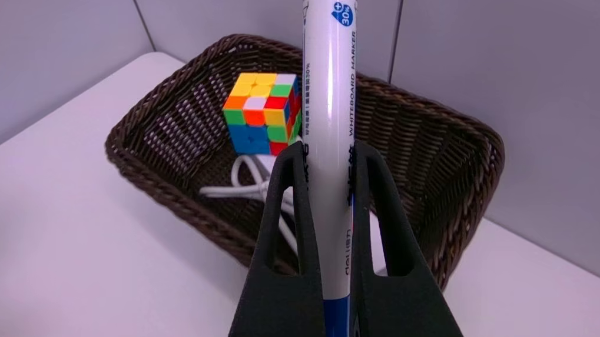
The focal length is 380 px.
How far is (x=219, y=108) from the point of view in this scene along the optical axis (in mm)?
417

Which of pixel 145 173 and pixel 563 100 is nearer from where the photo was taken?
pixel 563 100

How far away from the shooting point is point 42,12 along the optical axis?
454 millimetres

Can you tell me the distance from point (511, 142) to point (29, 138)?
0.547 metres

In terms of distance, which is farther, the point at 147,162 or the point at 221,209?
the point at 221,209

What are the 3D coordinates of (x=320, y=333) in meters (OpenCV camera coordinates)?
(0.003, 0.029, 0.066)

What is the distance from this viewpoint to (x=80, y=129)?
485 mm

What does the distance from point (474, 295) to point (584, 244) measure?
0.099 m

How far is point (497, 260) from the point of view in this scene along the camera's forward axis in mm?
346

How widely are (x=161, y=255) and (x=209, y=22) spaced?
0.282m

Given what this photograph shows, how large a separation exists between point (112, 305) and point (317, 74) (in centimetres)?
32.2

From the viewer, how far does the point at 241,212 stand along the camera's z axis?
378 millimetres

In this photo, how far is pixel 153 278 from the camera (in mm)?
353

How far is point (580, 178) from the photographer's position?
11.19 inches

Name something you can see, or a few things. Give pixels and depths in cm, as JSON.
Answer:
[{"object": "puzzle cube", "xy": [262, 112], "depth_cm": 32.7}, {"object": "white marker", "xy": [329, 123], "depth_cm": 11.6}]

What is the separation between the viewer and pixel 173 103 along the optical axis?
369mm

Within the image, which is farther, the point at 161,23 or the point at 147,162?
the point at 161,23

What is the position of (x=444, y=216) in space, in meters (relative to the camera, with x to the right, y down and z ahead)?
(0.112, 0.037, 0.299)
